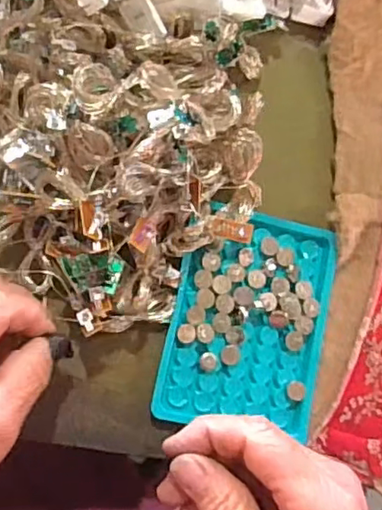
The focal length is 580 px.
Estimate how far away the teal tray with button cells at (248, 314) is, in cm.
34.7
